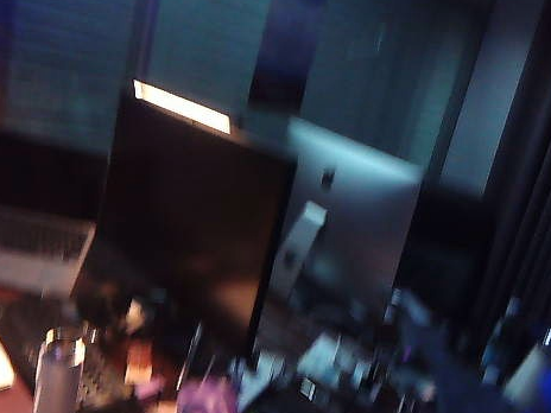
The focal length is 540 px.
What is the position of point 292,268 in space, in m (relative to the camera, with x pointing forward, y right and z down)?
(1.690, 0.054, 0.196)

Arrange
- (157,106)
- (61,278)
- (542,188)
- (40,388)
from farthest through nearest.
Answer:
(542,188), (61,278), (157,106), (40,388)

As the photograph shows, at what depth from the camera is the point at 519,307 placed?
1.50 meters

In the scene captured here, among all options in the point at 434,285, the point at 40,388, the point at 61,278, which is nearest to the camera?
the point at 40,388

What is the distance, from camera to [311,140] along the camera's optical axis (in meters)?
1.75

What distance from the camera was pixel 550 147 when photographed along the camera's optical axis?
280.6 cm

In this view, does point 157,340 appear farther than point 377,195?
No

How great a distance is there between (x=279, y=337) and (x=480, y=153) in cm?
214.7

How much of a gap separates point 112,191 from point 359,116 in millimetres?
1603

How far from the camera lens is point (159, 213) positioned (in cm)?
130.4

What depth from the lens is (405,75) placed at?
9.446ft

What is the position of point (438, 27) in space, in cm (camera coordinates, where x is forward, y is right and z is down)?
(290.5, 89.2, -97.8)

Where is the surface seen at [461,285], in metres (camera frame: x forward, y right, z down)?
(2.262, 0.798, 0.340)

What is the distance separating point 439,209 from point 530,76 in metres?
1.22

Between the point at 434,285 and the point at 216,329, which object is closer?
the point at 216,329

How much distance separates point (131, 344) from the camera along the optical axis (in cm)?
127.3

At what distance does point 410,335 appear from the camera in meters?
1.12

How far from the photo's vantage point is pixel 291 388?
1.25 meters

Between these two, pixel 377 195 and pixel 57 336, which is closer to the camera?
pixel 57 336

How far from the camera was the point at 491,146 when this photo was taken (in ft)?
10.07

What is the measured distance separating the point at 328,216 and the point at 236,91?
32.71 inches

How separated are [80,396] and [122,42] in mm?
1286

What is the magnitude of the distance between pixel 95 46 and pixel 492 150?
2.21 metres
